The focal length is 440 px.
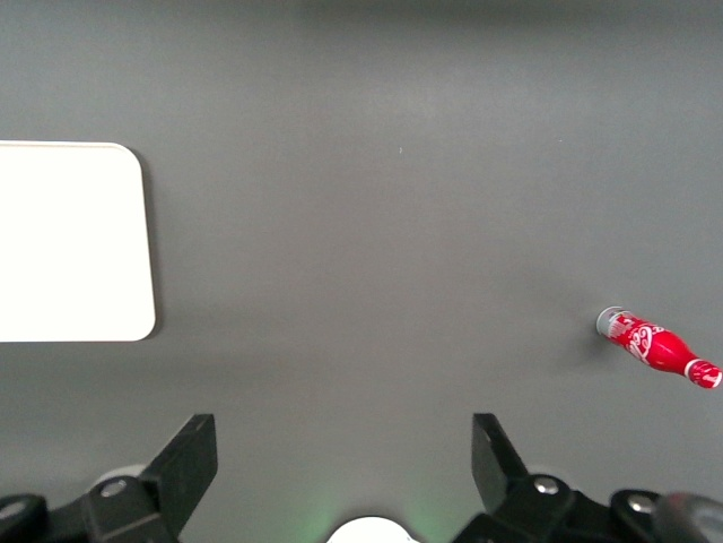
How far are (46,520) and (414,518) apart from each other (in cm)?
71.3

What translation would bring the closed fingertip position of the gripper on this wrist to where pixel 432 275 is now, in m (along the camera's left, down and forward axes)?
(-0.102, -0.049, 0.460)

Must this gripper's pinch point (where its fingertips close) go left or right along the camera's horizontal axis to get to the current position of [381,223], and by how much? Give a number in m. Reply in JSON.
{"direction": "right", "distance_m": 0.030}

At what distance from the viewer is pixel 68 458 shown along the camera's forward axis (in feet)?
2.082

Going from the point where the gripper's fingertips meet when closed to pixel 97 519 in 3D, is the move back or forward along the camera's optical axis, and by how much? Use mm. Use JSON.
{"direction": "back", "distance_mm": 67}

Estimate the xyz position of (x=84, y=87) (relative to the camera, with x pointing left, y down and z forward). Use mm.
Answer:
(346, -226, 528)

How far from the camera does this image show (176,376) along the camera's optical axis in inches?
24.37

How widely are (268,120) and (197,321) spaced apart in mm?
289

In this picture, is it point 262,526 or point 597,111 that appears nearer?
point 597,111

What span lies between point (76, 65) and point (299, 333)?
1.427ft

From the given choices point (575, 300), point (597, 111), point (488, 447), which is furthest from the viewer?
point (575, 300)

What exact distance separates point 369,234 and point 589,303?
13.55 inches

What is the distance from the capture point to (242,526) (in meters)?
0.682

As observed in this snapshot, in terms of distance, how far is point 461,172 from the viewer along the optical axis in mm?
587

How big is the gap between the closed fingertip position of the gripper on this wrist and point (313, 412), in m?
0.521

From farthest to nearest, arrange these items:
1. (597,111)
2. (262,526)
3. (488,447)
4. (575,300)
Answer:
1. (262,526)
2. (575,300)
3. (597,111)
4. (488,447)

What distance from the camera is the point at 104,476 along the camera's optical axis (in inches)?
25.38

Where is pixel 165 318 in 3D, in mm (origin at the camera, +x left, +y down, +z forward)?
(278, 64, 599)

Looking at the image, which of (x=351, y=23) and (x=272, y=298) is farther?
(x=272, y=298)

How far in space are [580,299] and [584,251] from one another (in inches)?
2.81

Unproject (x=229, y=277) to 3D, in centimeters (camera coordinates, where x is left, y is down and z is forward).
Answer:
(18.6, 0.8, 59.4)

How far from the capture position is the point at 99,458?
0.638 metres

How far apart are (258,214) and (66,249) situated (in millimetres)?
255

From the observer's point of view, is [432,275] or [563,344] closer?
[432,275]

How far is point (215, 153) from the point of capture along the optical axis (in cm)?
55.7

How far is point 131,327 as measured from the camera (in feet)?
1.957

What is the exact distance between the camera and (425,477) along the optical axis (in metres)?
0.687
